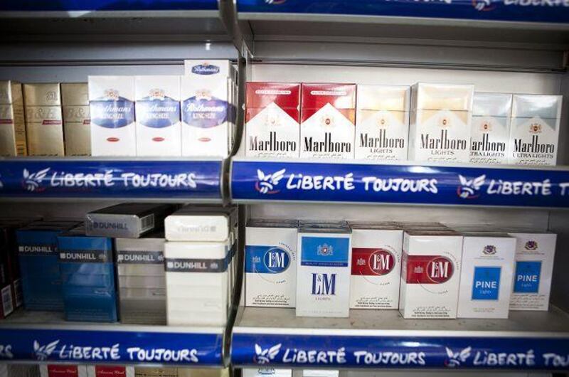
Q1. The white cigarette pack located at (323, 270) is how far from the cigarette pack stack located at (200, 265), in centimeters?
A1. about 11.9 centimeters

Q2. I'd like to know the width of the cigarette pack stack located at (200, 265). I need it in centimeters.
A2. about 6.4 centimeters

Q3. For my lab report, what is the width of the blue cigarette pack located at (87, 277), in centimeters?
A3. about 5.0 centimeters

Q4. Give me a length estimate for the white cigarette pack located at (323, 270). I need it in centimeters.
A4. about 9.0 centimeters

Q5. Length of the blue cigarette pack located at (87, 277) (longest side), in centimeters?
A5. about 9.1 centimeters

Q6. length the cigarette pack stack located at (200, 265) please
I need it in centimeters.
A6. about 10.7 centimeters

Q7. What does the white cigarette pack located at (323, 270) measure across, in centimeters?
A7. about 5.2 centimeters

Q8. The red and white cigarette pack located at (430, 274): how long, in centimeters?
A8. about 8.6 centimeters

